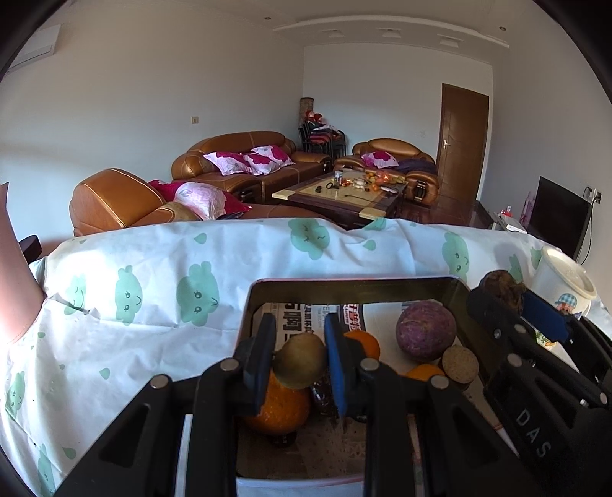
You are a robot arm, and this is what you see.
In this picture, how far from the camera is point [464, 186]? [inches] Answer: 130.4 inches, roughly.
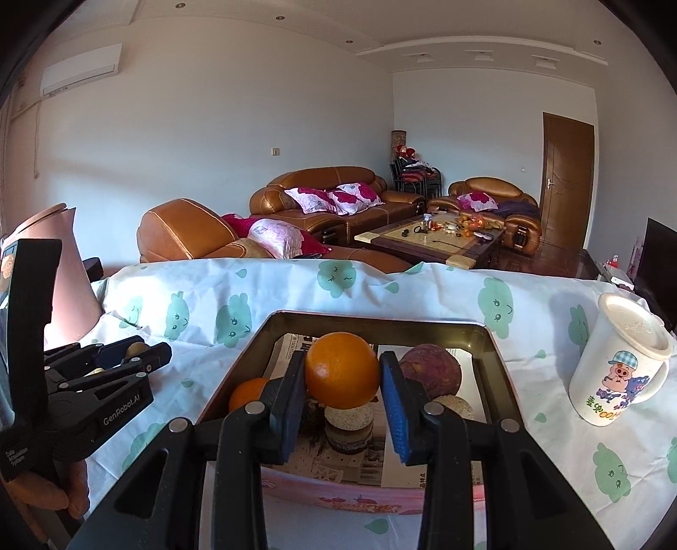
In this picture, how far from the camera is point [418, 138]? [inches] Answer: 148.2 inches, roughly.
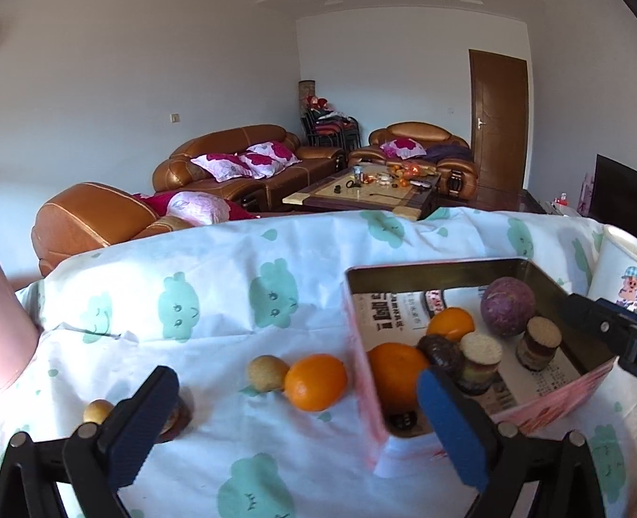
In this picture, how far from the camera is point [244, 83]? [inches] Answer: 118.5 inches, roughly.
